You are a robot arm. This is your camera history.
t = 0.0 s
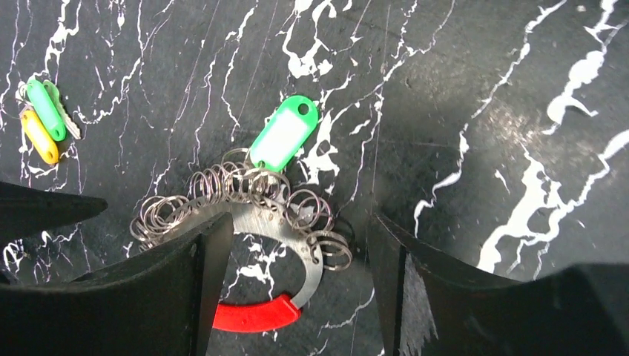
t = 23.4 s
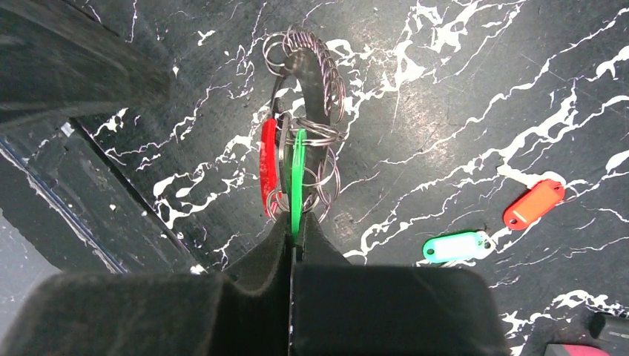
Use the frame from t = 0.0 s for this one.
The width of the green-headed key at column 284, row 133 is 2 cm.
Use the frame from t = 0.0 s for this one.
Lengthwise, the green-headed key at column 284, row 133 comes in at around 5 cm.
